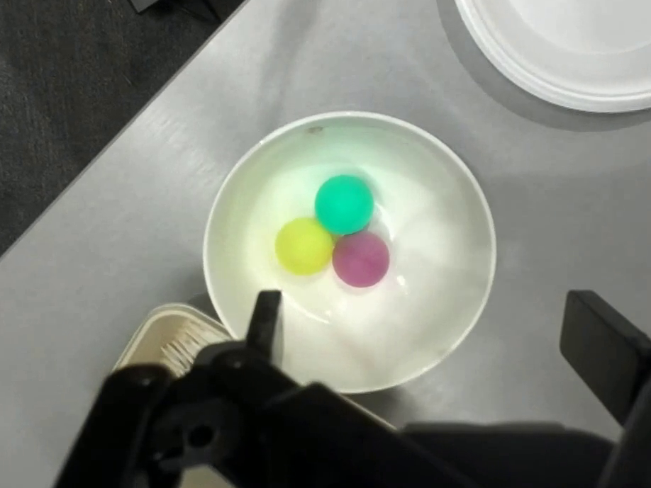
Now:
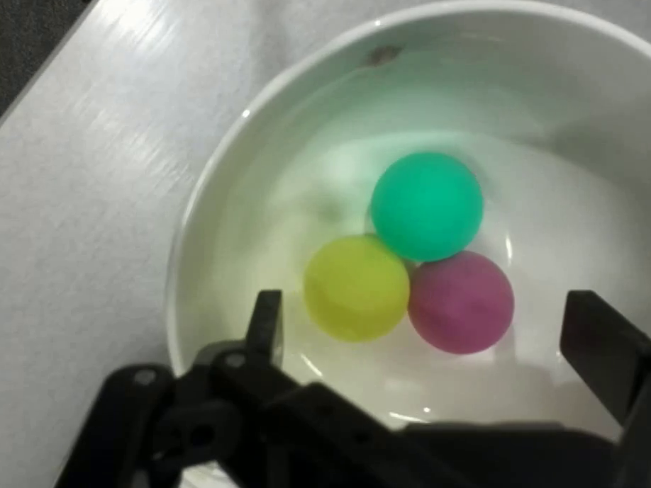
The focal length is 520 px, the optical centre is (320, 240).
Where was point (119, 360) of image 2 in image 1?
[168, 280]
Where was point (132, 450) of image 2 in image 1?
on the gripper
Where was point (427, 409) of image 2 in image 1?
[339, 318]
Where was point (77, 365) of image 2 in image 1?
[143, 281]
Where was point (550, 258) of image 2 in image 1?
[412, 237]
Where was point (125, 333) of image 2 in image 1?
[172, 265]
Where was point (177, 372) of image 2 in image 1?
on the gripper
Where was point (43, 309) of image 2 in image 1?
[127, 246]
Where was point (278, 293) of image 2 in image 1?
on the gripper
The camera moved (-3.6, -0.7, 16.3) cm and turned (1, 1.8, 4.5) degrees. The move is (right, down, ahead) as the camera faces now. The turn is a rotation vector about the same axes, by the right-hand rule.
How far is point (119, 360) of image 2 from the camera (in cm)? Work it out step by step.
Same point in image 1: (168, 280)
Lens distortion: small
Corrected for the turn = (168, 280) rotated by (-1, -1.8, -4.5) degrees = (154, 302)
Disparity in y = 302 - 360 = -58 px
Pixels from centre = 302 - 240 = 62 px
Depth = (focal length * move down - pixels from centre * move ahead) / disparity = (520 * (-0.7) - 62 * 16.3) / (-58) = (-364 - 1010.6) / (-58) = -1374.6 / (-58) = 23.7 cm
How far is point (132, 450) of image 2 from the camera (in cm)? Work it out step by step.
Same point in image 1: it moves with the camera, so can't triangulate
Depth by eye ≈ 8.8 cm
